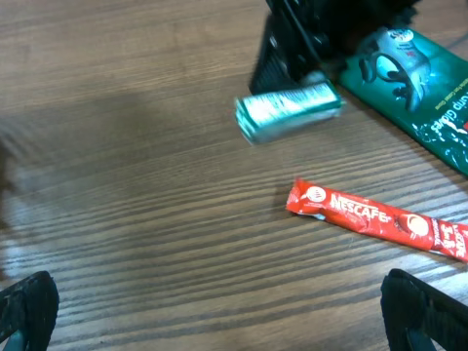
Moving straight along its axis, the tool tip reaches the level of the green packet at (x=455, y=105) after 0.233 m.
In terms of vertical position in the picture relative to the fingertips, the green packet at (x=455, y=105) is further up.
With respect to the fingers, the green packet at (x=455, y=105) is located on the right.
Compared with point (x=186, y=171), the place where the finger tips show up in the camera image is lower.
